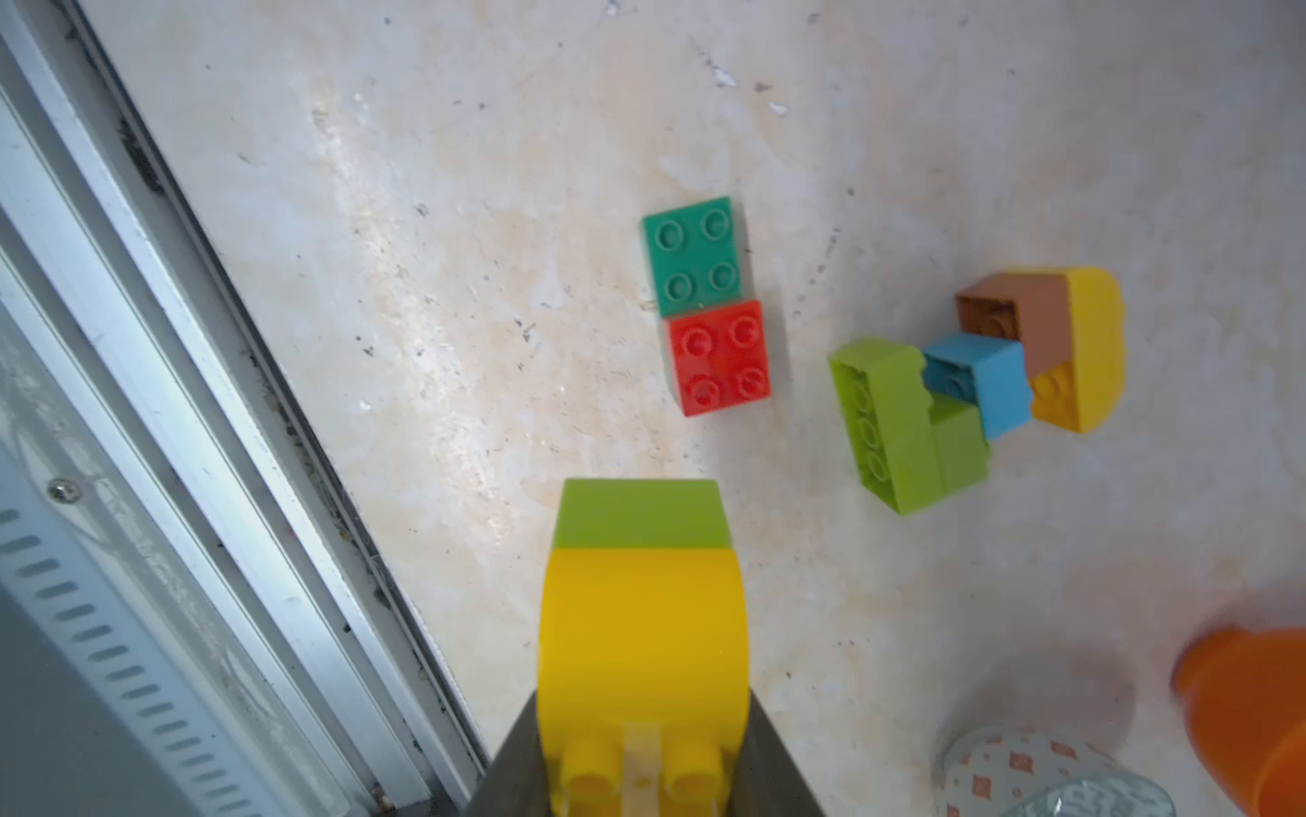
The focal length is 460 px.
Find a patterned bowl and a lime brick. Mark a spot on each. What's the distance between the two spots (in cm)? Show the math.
Patterned bowl: pixel (1017, 773), depth ≈ 22.9 cm
Lime brick: pixel (609, 512), depth ≈ 8.8 cm
Offset across the image ≈ 24.1 cm
Depth offset = 22.9 - 8.8 = 14.1 cm
Distance = √(offset across the image² + depth offset²) = √(24.1² + 14.1²) = 27.9 cm
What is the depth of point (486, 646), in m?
0.23
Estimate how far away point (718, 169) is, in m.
0.17
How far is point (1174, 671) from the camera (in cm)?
26.8
